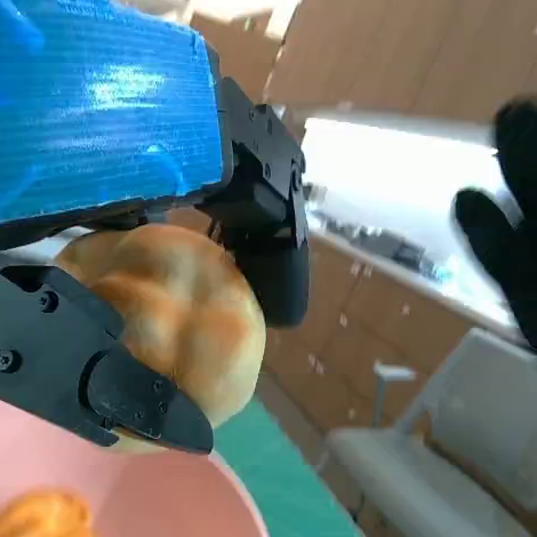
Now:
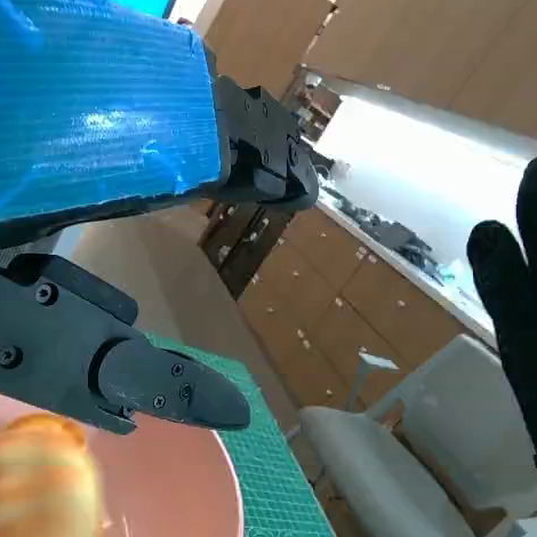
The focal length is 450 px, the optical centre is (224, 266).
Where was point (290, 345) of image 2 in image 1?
[304, 373]
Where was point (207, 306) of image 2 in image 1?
hidden
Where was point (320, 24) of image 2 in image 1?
[273, 61]
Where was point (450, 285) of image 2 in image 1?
[450, 282]
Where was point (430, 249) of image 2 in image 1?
[423, 250]
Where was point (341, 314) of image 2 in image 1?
[347, 332]
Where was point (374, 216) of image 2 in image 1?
[361, 228]
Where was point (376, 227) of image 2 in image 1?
[365, 240]
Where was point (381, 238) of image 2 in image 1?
[371, 249]
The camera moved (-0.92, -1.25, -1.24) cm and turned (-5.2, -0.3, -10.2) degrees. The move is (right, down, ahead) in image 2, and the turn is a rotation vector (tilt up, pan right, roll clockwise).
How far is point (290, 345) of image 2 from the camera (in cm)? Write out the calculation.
Match in image 1: (304, 373)
Lens distortion: small
With the camera's turn undone = (304, 373) rotated by (5.2, 0.3, 10.2) degrees = (289, 343)
Shift in y = 343 - 345 = -2 px, too small to triangulate
Estimated depth ≈ 226.6 cm
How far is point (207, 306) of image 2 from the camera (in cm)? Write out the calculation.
Match in image 1: hidden, so can't triangulate
Estimated depth ≈ 244.3 cm
